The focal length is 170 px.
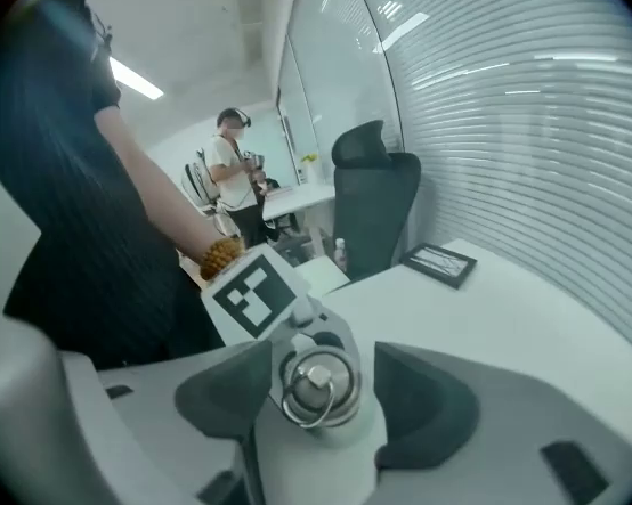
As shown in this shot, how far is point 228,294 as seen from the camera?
117 millimetres

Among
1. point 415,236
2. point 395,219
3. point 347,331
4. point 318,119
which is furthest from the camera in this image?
point 318,119

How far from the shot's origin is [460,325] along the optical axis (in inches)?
8.34

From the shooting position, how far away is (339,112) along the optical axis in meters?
0.819

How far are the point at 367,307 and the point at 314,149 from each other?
161.3 cm

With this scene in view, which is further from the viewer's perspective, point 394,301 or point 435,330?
point 394,301

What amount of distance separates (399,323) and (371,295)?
0.270 feet

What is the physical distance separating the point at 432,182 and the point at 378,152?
8.35 inches

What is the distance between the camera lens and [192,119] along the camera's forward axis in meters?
2.237

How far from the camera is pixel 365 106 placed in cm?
60.3

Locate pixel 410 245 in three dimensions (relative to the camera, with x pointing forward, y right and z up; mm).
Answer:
(729, 432, 34)

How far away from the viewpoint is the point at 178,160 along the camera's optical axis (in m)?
2.468

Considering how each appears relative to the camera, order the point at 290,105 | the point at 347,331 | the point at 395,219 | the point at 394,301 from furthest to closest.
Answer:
the point at 290,105, the point at 395,219, the point at 394,301, the point at 347,331

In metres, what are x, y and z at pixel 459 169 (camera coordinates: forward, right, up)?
(0.369, 0.397, 0.238)

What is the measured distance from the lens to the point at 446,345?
19.4 cm

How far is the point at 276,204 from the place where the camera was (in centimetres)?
115.3

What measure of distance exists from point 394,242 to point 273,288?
1.792 feet

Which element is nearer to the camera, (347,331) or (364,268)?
(347,331)

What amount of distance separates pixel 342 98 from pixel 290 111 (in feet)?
4.742

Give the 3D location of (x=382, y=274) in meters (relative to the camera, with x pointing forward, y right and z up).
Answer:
(0.370, 0.151, -0.049)

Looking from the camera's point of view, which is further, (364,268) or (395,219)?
(364,268)

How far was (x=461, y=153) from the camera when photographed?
0.339 meters

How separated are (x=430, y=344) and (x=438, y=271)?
17.0 cm
